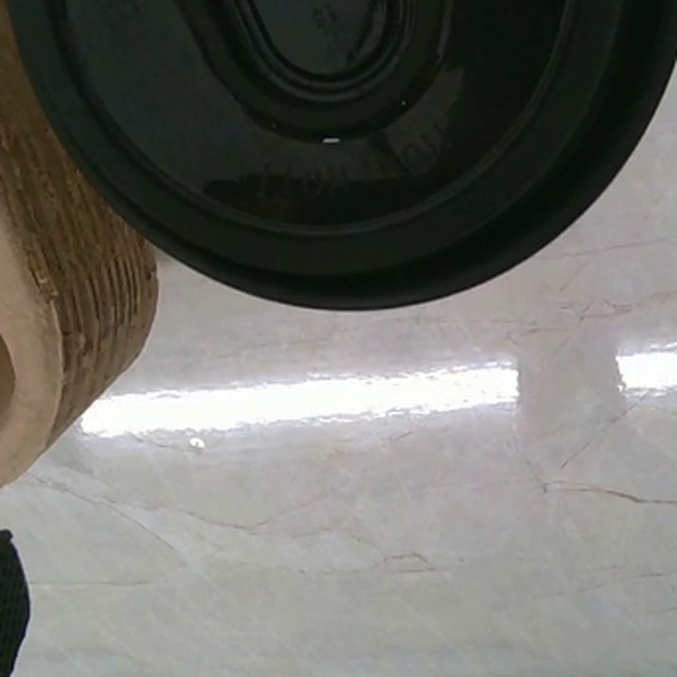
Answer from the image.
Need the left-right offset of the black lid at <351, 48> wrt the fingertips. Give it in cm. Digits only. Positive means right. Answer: -0.6
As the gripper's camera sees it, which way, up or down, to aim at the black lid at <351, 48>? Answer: up
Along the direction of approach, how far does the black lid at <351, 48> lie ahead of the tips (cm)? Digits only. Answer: 2.4
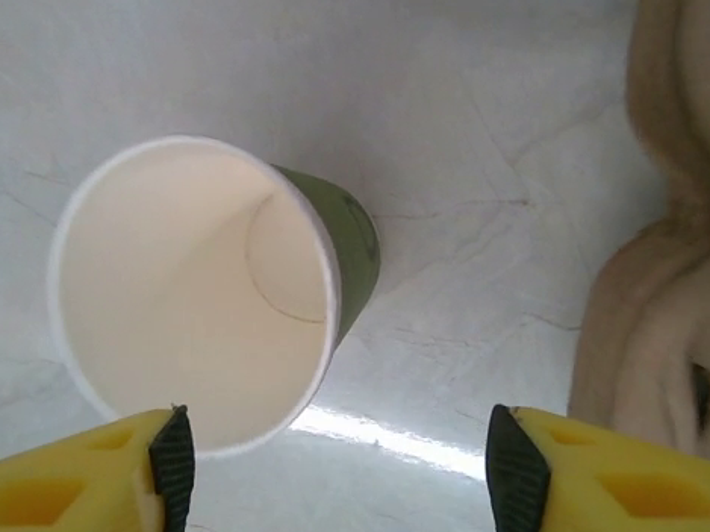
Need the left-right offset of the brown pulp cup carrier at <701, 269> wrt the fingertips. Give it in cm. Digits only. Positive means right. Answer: 8.0
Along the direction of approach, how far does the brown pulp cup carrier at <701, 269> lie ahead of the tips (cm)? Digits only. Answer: 4.3
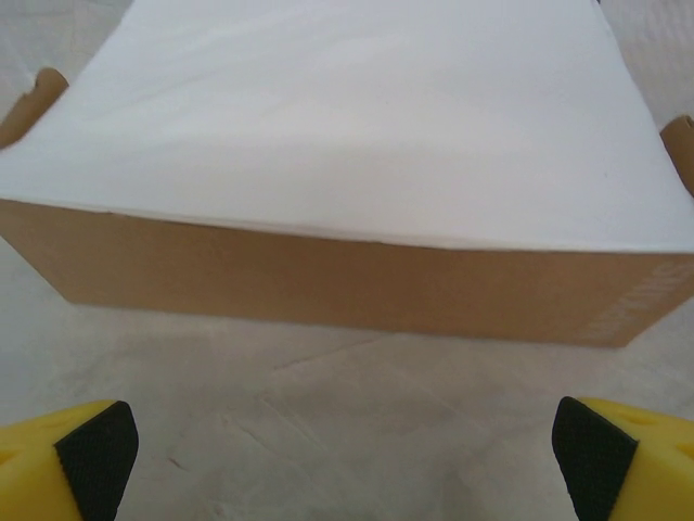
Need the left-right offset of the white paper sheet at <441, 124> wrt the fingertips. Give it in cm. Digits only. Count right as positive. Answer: 3.0
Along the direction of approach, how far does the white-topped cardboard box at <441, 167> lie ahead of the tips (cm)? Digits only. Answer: 5.0
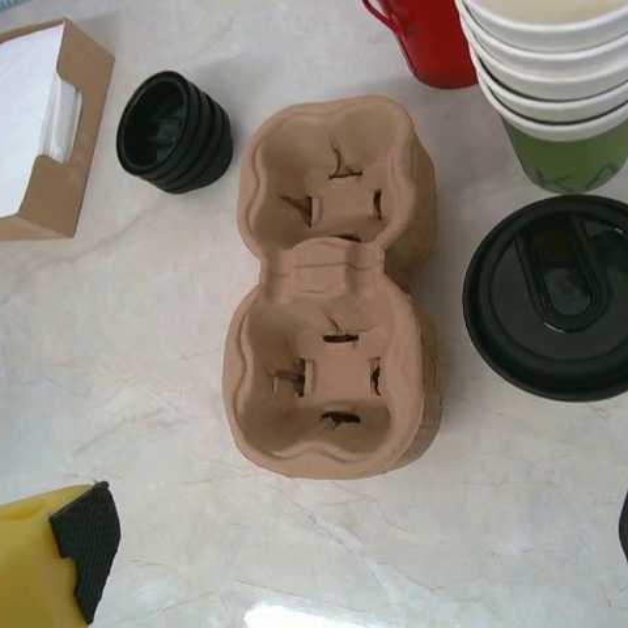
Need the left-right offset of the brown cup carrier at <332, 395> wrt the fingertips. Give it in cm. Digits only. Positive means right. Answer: -1.8
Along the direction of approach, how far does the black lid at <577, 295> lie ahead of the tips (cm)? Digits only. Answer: 12.0
